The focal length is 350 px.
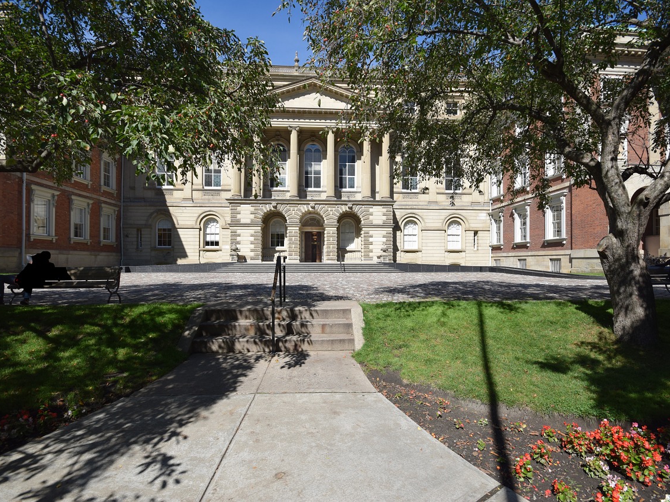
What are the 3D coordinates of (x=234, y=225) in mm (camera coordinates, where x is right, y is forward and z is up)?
(-8156, 28886, 2048)

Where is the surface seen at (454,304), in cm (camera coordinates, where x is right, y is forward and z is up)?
(265, 780, -119)

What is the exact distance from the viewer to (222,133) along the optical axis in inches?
271

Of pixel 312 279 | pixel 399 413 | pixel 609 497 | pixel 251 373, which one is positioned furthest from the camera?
pixel 312 279

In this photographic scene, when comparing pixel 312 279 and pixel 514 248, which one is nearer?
pixel 312 279

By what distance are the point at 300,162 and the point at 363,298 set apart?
23.4 m

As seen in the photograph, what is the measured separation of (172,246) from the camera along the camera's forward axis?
101ft

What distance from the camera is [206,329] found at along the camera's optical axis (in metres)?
6.82

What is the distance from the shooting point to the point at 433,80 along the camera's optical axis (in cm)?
858

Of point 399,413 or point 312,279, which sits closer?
point 399,413

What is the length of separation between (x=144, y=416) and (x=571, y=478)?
14.6 feet

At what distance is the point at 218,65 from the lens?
8.11 m

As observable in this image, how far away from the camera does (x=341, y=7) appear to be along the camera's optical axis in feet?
23.1

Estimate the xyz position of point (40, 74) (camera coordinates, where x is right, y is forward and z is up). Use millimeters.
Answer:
(-5509, 6754, 3314)

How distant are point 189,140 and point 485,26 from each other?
5.60 m

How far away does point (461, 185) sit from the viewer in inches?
454

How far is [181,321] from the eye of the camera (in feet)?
22.7

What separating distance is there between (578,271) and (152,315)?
2180 cm

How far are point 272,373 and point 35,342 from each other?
3847 millimetres

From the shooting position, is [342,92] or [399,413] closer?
[399,413]

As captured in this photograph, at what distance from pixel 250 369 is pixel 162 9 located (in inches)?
284

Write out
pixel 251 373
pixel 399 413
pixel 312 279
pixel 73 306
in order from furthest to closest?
pixel 312 279 > pixel 73 306 > pixel 251 373 > pixel 399 413

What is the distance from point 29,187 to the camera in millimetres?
21858
